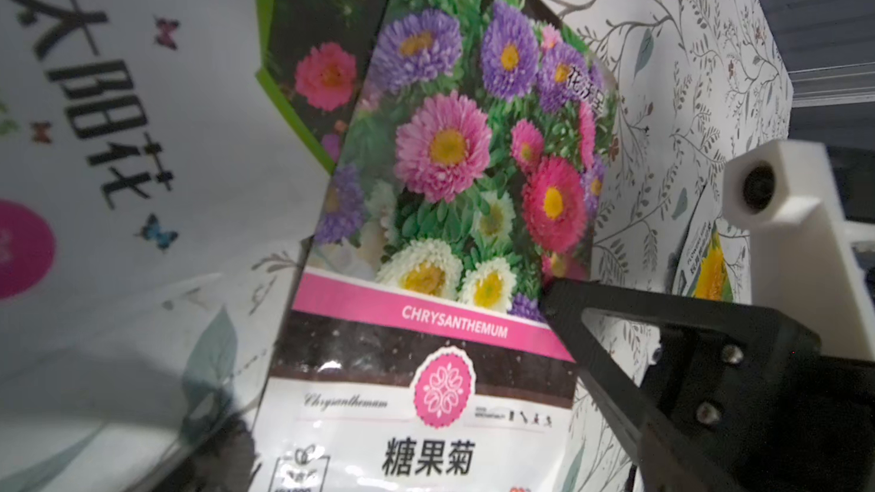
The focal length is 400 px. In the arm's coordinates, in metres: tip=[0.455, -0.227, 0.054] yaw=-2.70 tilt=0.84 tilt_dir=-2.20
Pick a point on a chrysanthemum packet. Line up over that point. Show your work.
Chrysanthemum packet: pixel (442, 229)
Where the gripper would land: (365, 389)
Gap right in the image ~ 0.030 m
Gap up in the image ~ 0.042 m
Image right, in the arm's axes = (cos(yaw), sin(yaw)) = (cos(-2.70), sin(-2.70)) = (-0.904, -0.427)
Image up, in the arm's axes = (-sin(yaw), cos(yaw)) = (0.427, -0.904)
Move = gap right * image right + gap up * image up = 0.030 * (-0.904, -0.427) + 0.042 * (0.427, -0.904) = (-0.009, -0.051) m
Goal = tip + move = (0.455, -0.227) + (-0.009, -0.051) = (0.446, -0.278) m
Distance to move = sqrt((-0.009)**2 + (-0.051)**2) = 0.052 m
Already lined up (within 0.02 m)? 0.052 >= 0.02, so no
